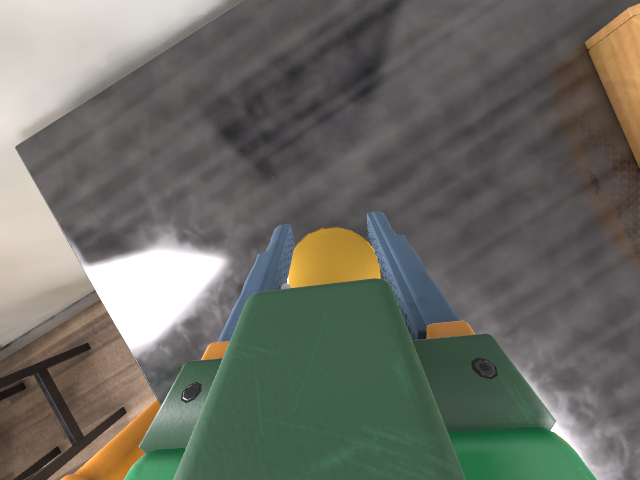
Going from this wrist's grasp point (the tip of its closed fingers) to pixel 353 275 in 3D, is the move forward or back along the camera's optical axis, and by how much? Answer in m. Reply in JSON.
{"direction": "forward", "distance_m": 0.034}

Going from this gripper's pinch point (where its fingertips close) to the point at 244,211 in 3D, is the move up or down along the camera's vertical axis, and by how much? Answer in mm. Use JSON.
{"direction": "up", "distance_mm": 29}

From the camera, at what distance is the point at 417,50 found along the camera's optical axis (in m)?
0.304

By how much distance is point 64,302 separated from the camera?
1.049m

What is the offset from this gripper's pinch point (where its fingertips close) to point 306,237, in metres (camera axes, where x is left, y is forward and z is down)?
(0.018, 0.036, 0.006)

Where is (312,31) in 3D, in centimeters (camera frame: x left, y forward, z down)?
(1.0, 30.9, -27.2)

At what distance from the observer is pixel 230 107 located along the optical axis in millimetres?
311

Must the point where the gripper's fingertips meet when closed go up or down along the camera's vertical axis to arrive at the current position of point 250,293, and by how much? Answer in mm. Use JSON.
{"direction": "down", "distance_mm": 31}

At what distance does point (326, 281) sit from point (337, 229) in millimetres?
45

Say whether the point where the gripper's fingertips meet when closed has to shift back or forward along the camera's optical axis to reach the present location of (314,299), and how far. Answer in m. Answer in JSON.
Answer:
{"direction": "back", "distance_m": 0.122}

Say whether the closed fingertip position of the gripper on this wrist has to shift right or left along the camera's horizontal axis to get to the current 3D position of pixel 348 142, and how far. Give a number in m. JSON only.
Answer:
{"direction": "right", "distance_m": 0.030}

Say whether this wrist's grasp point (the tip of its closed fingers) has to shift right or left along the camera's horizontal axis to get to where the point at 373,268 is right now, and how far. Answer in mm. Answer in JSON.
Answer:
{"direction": "right", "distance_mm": 39}

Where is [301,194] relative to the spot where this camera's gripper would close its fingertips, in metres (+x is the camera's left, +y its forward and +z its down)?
(0.031, 0.137, -0.051)

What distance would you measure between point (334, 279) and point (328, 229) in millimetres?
43

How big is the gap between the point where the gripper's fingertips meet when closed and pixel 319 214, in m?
0.138

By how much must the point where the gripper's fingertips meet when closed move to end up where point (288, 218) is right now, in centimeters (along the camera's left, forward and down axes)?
(4.7, 13.7, -2.0)

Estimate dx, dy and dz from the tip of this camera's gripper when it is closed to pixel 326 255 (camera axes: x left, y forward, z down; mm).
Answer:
(1, 35, 21)

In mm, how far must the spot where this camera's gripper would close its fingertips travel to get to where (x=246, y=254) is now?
174

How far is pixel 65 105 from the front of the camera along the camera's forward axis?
36.0 cm

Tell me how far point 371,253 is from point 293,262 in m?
0.067
